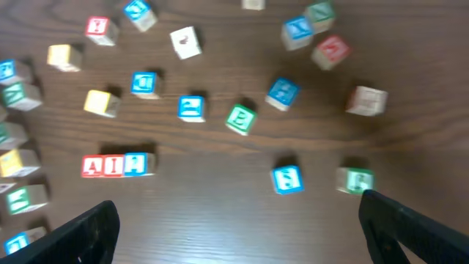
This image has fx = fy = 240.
1. Check whether the width of the green block at pixel (242, 116) is under 66mm.
Yes.
2. Check whether the width of the blue block at pixel (300, 31) is under 71mm.
Yes.
3. Check whether the width of the blue-edged block at pixel (287, 180) is under 70mm.
Yes.
